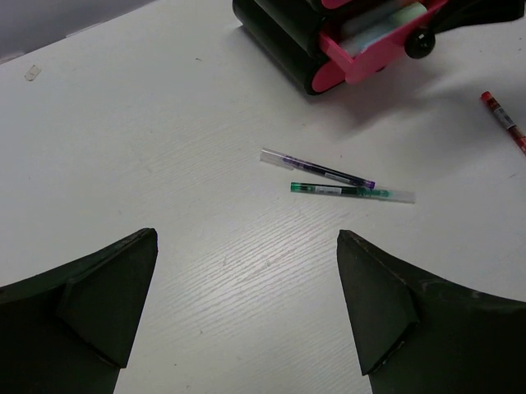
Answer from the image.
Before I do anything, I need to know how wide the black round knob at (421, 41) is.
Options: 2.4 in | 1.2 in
1.2 in
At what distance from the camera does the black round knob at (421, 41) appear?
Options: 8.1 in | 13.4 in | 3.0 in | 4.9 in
13.4 in
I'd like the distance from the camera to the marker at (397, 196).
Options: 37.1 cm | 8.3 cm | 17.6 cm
37.1 cm
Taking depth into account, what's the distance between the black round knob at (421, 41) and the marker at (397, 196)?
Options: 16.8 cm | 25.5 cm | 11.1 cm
16.8 cm
